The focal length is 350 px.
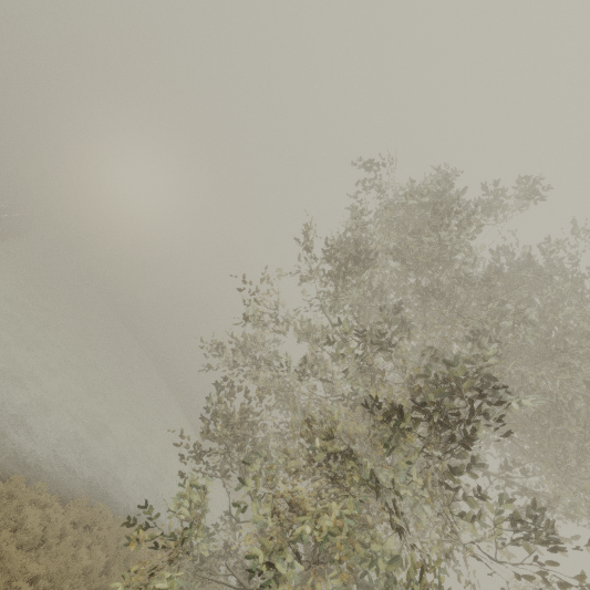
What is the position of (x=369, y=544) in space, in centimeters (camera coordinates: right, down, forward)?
(136, 455, 624)

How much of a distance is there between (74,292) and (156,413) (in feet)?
88.2

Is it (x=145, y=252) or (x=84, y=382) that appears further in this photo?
(x=145, y=252)

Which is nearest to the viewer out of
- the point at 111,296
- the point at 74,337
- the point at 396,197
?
the point at 396,197

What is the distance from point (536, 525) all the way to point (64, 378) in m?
26.6

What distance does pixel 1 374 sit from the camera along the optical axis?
1713cm

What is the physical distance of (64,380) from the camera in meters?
23.1

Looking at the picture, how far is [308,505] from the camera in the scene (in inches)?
202

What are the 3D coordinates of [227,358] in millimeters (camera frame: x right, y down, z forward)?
(-2424, 2304, 12768)

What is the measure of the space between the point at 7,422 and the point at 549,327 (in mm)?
19240

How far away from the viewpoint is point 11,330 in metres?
23.0

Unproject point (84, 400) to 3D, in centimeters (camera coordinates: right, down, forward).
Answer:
(-1356, 684, 2295)

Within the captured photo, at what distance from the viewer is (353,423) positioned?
26.5 ft

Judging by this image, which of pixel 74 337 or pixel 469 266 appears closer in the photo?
pixel 469 266

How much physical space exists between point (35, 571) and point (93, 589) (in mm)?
2160

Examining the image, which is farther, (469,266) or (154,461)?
(154,461)

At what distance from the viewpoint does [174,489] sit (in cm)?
2253

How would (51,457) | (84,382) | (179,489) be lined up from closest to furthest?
(51,457) → (179,489) → (84,382)

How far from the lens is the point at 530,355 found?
31.1ft

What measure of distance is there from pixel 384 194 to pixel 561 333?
20.8 ft

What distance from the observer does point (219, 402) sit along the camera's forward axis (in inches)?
373

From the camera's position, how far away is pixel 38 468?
1319 centimetres
